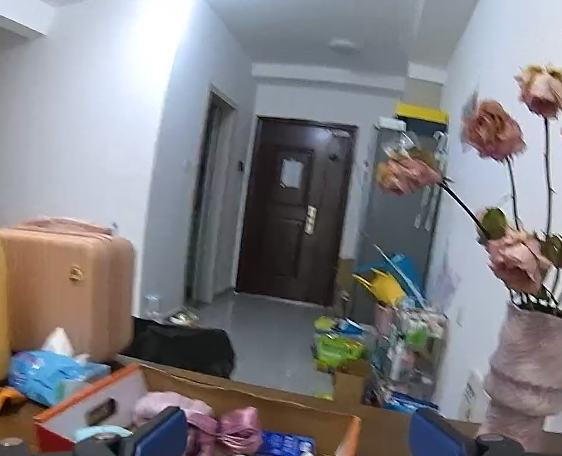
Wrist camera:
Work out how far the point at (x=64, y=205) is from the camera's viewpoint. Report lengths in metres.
3.01 m
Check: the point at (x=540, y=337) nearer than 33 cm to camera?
no
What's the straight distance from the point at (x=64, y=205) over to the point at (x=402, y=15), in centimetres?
291 cm
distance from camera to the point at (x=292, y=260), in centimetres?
492 cm
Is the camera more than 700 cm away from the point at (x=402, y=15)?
no
